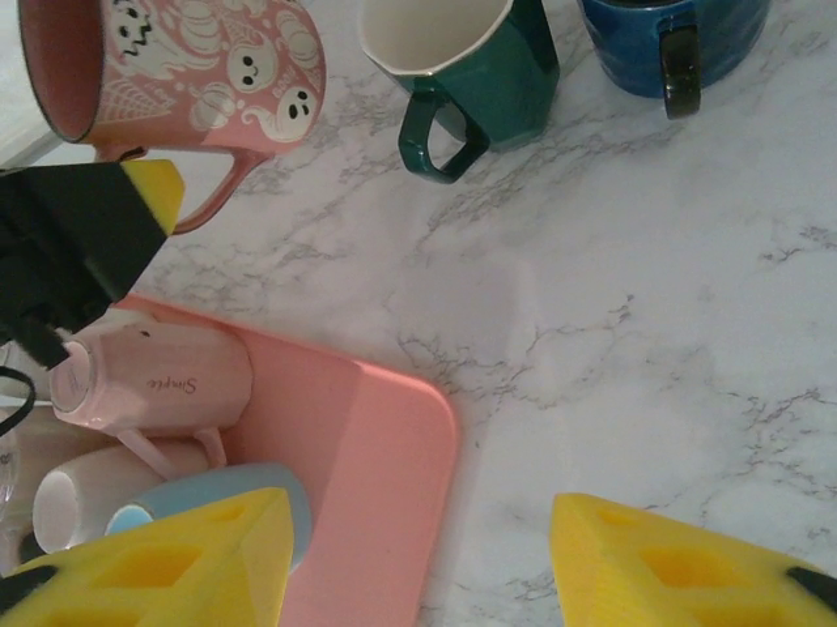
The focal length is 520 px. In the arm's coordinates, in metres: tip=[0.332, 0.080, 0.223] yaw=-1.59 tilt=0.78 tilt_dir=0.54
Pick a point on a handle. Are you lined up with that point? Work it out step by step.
Handle: at (682, 42)
Spot straight below the gripper: (603, 457)
Offset right in the picture ≈ 0.056 m
Offset up in the picture ≈ 0.174 m
Picture right, in the arm's axes = (cos(yaw), sin(yaw)) = (cos(-1.59), sin(-1.59)) = (-0.019, -1.000)
Picture up, in the arm's axes = (-sin(yaw), cos(yaw)) = (1.000, -0.019)
Move = offset right × picture right + offset up × picture up = 0.056 × (-0.019, -1.000) + 0.174 × (1.000, -0.019) = (0.173, -0.059) m
Target = tip + move = (0.332, 0.080) + (0.173, -0.059) = (0.505, 0.021) m
Distance to move = √(0.173² + (-0.059)²) = 0.183 m
Lined up (within 0.02 m)? 0.183 ≥ 0.02, so no
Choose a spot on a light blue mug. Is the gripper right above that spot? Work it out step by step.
Light blue mug: at (190, 493)
Spot straight below the gripper: (603, 457)
Offset right in the picture ≈ -0.220 m
Offset up in the picture ≈ -0.023 m
Picture right, in the arm's axes = (cos(yaw), sin(yaw)) = (cos(-1.59), sin(-1.59)) = (-0.019, -1.000)
Picture up, in the arm's axes = (-sin(yaw), cos(yaw)) = (1.000, -0.019)
Move = offset right × picture right + offset up × picture up = -0.220 × (-0.019, -1.000) + (-0.023) × (1.000, -0.019) = (-0.019, 0.220) m
Target = tip + move = (0.332, 0.080) + (-0.019, 0.220) = (0.313, 0.300) m
Distance to move = √((-0.019)² + 0.220²) = 0.221 m
Lined up (within 0.02 m)? 0.221 ≥ 0.02, so no
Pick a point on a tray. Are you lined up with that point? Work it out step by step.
Tray: at (368, 434)
Spot straight below the gripper: (603, 457)
Offset right in the picture ≈ -0.148 m
Offset up in the picture ≈ 0.011 m
Picture right, in the arm's axes = (cos(yaw), sin(yaw)) = (cos(-1.59), sin(-1.59)) = (-0.019, -1.000)
Picture up, in the arm's axes = (-sin(yaw), cos(yaw)) = (1.000, -0.019)
Move = offset right × picture right + offset up × picture up = -0.148 × (-0.019, -1.000) + 0.011 × (1.000, -0.019) = (0.014, 0.148) m
Target = tip + move = (0.332, 0.080) + (0.014, 0.148) = (0.346, 0.228) m
Distance to move = √(0.014² + 0.148²) = 0.149 m
Lined up (within 0.02 m)? 0.149 ≥ 0.02, so no
